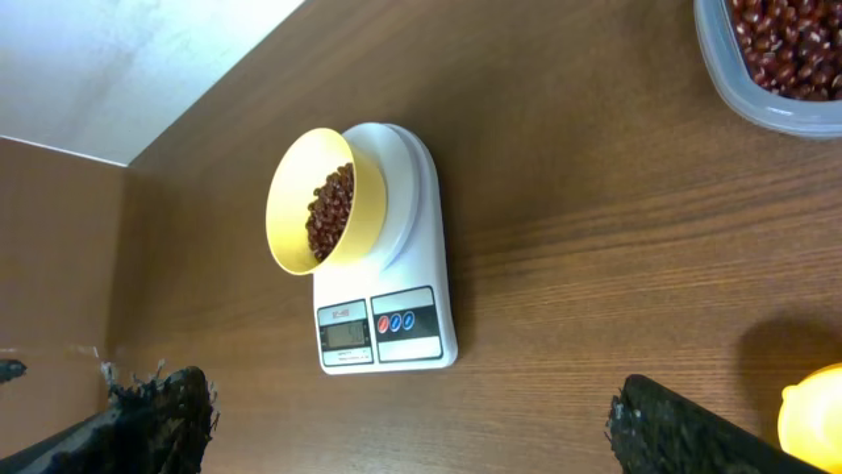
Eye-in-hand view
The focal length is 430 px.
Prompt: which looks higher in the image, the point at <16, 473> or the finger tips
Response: the finger tips

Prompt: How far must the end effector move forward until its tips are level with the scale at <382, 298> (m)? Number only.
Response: 0.234

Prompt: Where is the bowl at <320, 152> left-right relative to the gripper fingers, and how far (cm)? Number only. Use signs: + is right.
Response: -8.7

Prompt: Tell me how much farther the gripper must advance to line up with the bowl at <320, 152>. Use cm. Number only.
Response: 29.8

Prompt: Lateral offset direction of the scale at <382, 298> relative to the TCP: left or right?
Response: left

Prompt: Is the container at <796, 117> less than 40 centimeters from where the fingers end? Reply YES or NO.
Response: YES

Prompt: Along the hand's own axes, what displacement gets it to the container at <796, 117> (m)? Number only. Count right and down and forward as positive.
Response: 0.147, -0.045, 0.099

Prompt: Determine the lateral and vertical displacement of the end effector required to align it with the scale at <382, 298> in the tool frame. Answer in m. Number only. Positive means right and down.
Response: -0.031, 0.126

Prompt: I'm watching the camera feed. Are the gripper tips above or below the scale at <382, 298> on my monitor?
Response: below

